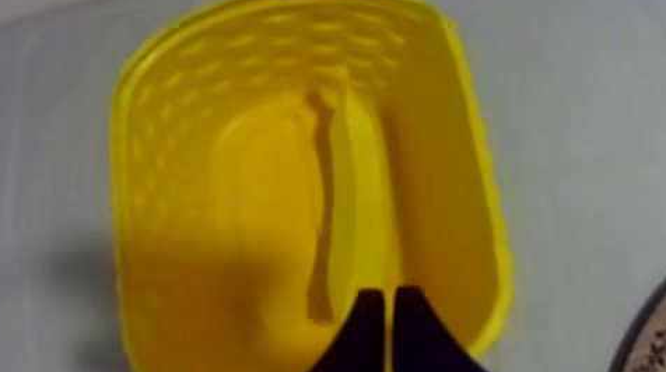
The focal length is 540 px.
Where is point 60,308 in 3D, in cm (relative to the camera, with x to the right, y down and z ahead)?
(-20.6, 8.9, 36.3)

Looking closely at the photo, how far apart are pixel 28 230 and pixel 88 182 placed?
0.066 metres

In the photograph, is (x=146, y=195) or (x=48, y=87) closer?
(x=146, y=195)

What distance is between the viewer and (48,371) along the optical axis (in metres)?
0.349

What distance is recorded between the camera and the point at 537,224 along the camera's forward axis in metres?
0.361

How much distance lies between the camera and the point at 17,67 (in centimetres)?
42.7

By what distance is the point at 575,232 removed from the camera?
14.03 inches

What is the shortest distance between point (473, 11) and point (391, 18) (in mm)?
156

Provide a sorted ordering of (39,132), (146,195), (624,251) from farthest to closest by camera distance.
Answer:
1. (39,132)
2. (624,251)
3. (146,195)

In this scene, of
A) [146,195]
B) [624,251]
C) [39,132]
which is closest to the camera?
[146,195]

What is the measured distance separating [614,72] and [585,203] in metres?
0.121

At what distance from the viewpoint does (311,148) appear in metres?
0.372

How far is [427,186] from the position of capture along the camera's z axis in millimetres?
321

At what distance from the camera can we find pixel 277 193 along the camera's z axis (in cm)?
36.6

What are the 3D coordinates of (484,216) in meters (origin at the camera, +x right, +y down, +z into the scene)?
(0.071, 0.014, 0.249)

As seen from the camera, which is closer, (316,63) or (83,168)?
(316,63)

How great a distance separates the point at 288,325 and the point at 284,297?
0.018 meters

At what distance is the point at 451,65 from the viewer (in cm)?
27.0

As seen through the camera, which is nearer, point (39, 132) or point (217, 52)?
point (217, 52)

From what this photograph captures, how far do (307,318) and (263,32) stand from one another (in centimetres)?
18.1

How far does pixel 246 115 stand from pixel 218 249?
9.7 cm

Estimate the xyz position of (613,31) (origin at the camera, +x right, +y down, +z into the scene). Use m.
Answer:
(0.237, -0.135, 0.405)

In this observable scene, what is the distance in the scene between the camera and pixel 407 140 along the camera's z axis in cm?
34.3
